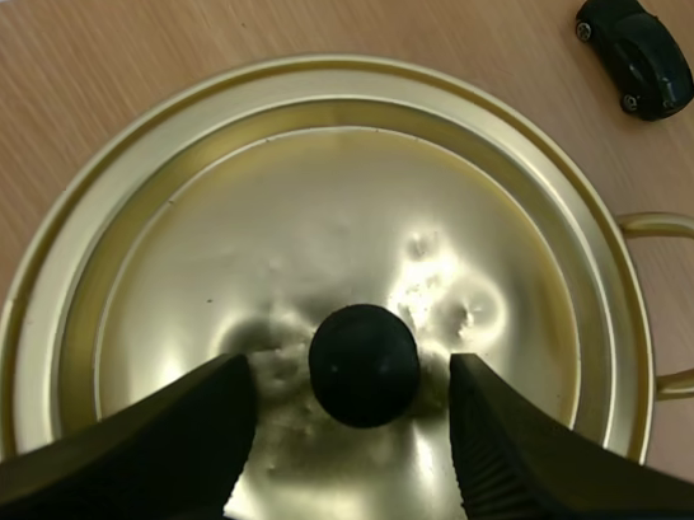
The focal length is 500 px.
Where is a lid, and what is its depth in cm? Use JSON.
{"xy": [296, 188], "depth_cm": 13.7}
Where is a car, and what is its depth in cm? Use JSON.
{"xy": [641, 80], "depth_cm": 19.8}
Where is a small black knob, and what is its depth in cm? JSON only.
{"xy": [364, 365], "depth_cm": 11.8}
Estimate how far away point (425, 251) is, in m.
0.14
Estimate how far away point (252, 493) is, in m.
0.13
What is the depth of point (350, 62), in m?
0.13
